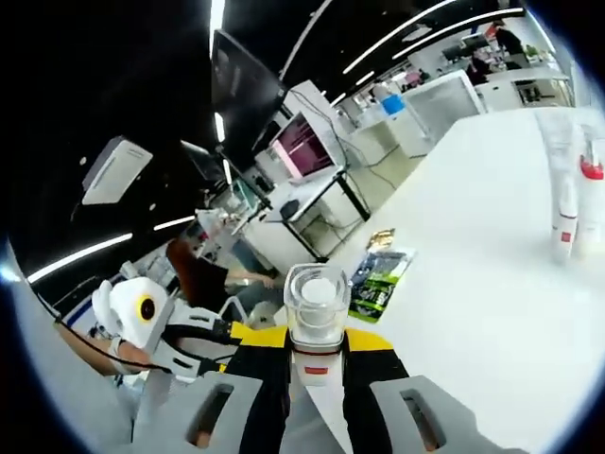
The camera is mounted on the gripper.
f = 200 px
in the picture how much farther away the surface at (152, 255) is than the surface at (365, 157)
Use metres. 0.58
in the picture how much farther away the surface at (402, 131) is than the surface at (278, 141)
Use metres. 1.59
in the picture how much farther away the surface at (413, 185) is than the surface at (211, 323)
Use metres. 0.33
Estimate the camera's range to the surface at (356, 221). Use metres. 2.13
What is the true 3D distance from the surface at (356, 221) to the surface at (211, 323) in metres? 2.05
